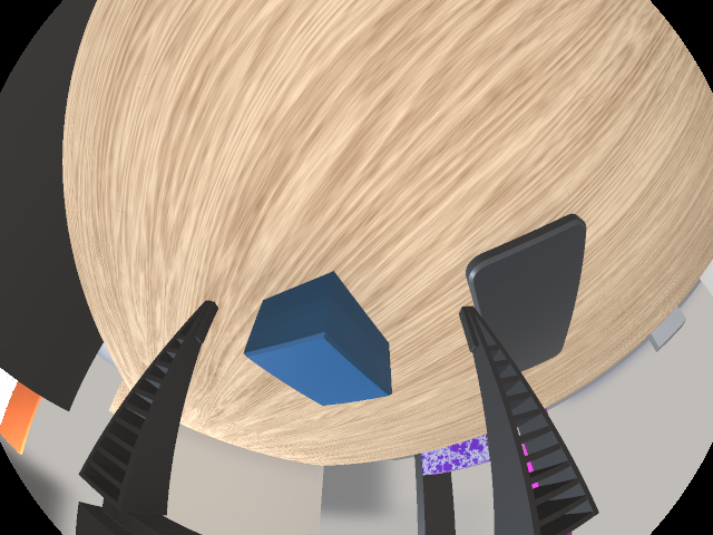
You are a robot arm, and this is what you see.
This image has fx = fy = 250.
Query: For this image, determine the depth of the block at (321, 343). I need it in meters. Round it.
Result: 0.09 meters
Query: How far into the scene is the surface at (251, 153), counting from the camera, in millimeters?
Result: 78 millimeters
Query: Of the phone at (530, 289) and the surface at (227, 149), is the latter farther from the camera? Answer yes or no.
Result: no
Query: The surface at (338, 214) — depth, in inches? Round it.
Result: 4 inches
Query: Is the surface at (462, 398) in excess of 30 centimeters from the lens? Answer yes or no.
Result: no
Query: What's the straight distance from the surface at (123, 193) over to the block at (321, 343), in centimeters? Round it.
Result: 13 centimeters
